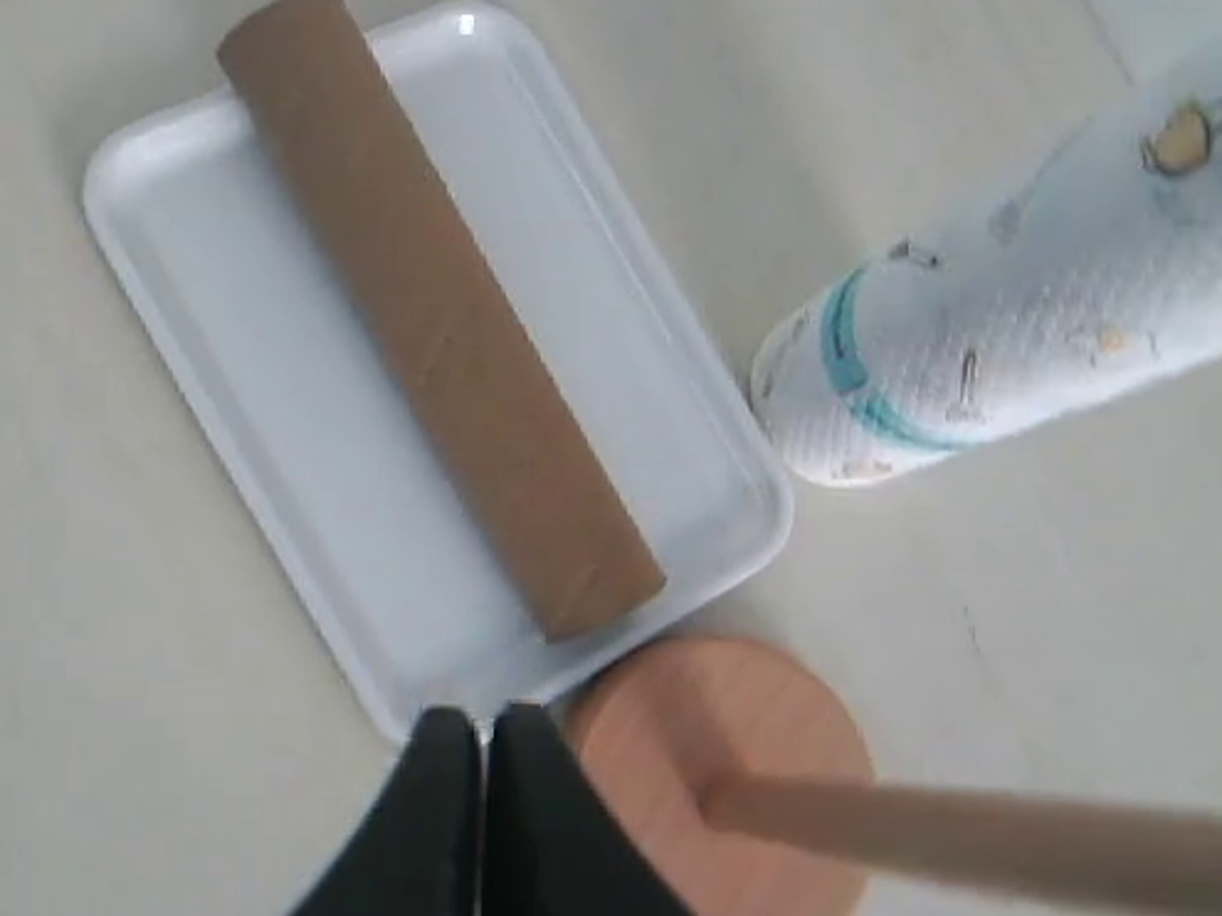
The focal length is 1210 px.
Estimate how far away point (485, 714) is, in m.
0.45
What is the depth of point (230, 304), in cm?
45.7
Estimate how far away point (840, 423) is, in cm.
46.0
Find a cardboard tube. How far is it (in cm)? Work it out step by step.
Position in the image: (339, 137)
Opposite edges: (266, 7), (610, 621)
Apparent size = sqrt((610 - 266)^2 + (621 - 7)^2) = 704 px
Real size ≈ 24.5 cm
Distance from the camera = focal length * real size / apparent size = 1210 * 24.5 / 704 = 42.1 cm
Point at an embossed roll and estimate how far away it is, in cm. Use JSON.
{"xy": [1129, 262], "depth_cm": 32.0}
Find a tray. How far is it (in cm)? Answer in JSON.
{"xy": [272, 361], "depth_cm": 45.7}
